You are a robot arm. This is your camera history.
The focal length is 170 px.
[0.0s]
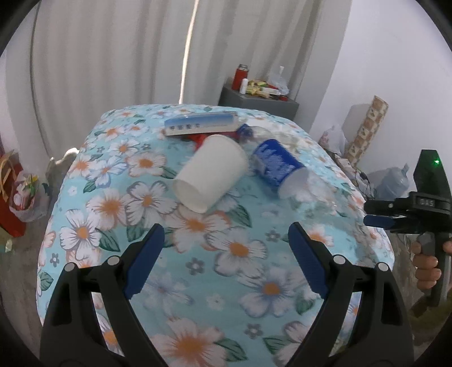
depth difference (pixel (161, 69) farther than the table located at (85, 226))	66.5cm
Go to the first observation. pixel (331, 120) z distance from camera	131.1cm
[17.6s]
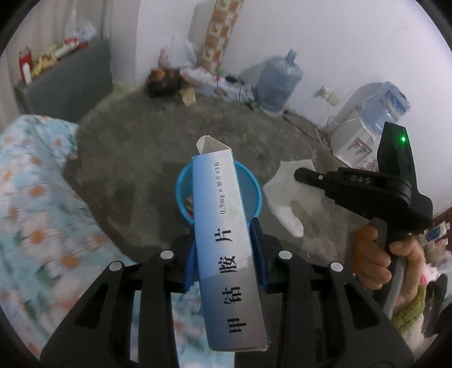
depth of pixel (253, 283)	7.4cm
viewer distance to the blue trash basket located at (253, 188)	54.8cm
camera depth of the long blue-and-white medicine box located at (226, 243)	8.8cm
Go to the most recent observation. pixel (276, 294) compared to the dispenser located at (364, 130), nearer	pixel (276, 294)
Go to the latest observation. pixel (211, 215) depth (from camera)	9.8cm
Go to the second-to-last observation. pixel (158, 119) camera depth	36.7cm
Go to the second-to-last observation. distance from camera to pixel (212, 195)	19.0cm
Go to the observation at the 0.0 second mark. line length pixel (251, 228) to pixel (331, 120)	155.8cm
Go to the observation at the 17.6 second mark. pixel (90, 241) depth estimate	14.8cm
